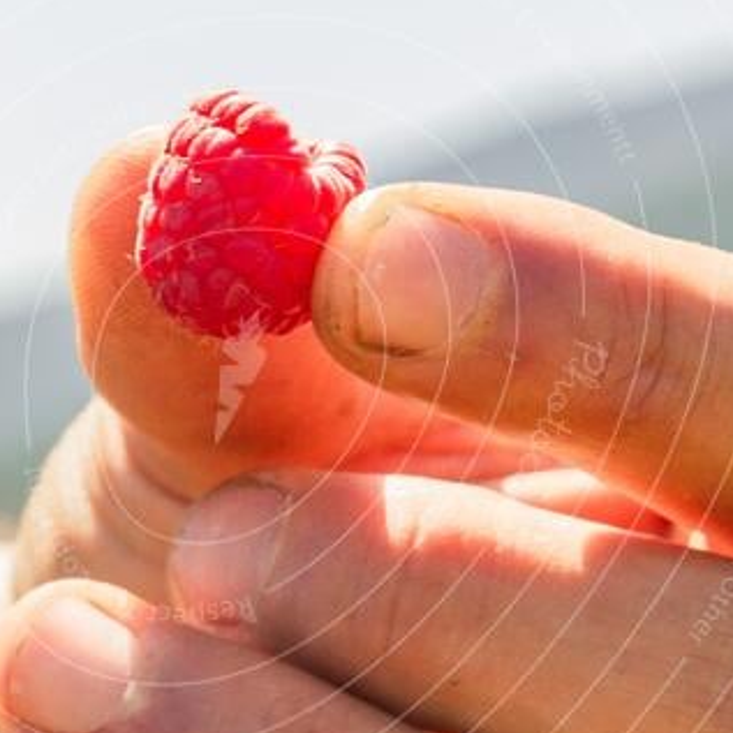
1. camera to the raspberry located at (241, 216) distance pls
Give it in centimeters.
20
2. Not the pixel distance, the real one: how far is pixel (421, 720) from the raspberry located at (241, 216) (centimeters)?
4
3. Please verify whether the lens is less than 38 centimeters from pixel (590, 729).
Yep
